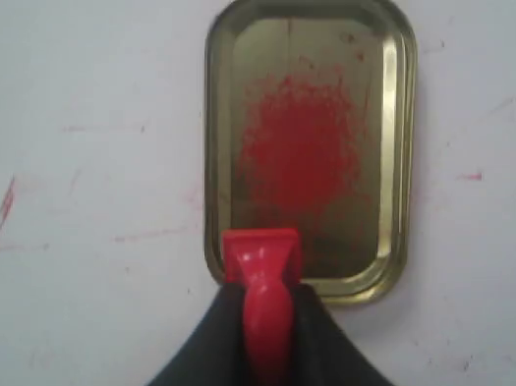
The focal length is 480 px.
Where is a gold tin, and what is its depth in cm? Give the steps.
Location: (348, 51)
Opposite edges: (205, 148), (411, 153)
Span in the image = √((411 − 205)² + (153 − 148)²) = 206 px
Real span ≈ 8.6 cm
Depth = focal length × real span ÷ span in the image = 480 × 8.6 ÷ 206 = 20.0 cm
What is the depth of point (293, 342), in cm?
10.2
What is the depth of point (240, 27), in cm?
19.8
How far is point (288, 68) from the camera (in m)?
0.20
